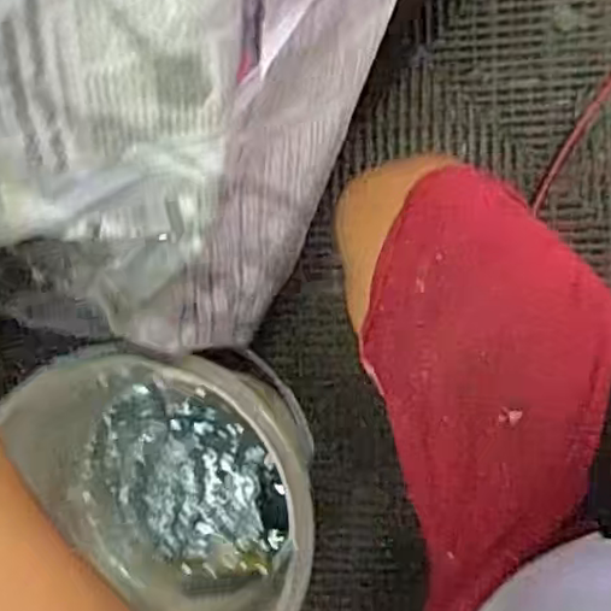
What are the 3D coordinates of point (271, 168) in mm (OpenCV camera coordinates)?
(-26, -104, 608)

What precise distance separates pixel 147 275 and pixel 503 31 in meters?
0.668

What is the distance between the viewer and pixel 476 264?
1.985 feet

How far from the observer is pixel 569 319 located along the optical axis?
1.921 ft

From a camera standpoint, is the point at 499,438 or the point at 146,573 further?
the point at 146,573

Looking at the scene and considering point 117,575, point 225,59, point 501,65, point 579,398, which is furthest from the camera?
point 501,65

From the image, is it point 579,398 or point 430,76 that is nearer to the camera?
point 579,398

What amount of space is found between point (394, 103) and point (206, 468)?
0.469 metres

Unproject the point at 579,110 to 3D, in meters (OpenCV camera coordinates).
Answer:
(0.307, -0.219, 0.923)

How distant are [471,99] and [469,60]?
0.145 ft

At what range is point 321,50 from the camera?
22.87 inches

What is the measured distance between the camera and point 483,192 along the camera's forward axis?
2.050 ft

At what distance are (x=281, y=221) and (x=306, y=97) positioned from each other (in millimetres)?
103

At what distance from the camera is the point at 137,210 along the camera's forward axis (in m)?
0.374

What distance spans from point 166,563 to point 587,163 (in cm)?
64.8

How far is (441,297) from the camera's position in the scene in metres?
0.600

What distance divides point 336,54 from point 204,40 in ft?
0.937

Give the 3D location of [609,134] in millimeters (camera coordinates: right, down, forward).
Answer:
(338, -190, 916)

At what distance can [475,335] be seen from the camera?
592 millimetres

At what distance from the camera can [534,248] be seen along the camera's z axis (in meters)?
0.609

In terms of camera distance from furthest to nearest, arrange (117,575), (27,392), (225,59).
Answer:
(117,575) > (27,392) > (225,59)

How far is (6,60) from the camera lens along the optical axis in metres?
0.291

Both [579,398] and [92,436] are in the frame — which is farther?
[92,436]
